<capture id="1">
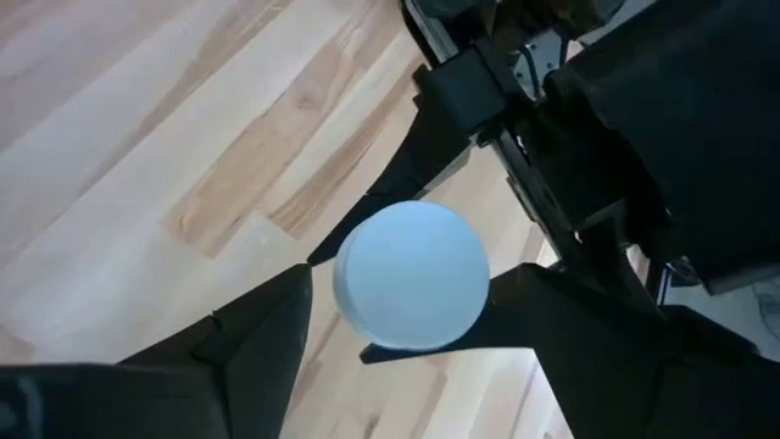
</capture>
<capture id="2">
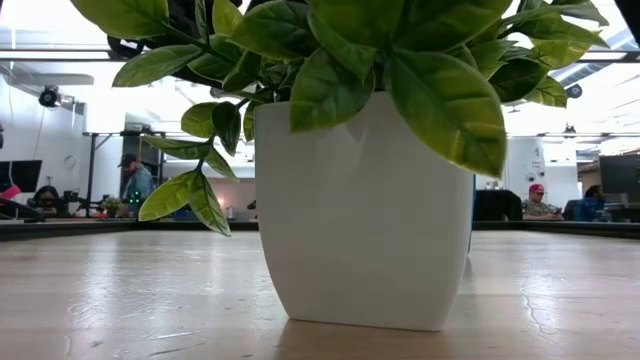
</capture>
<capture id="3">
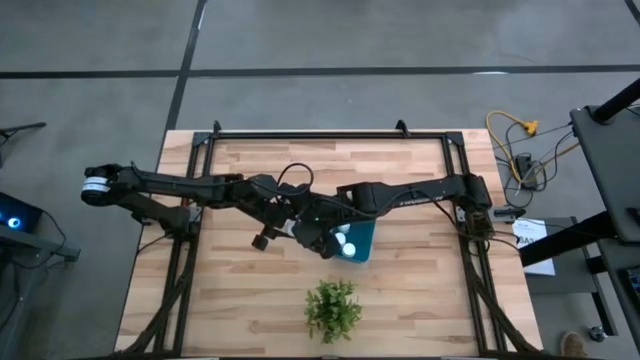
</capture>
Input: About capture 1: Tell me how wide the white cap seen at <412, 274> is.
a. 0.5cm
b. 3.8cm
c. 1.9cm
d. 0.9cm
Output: b.
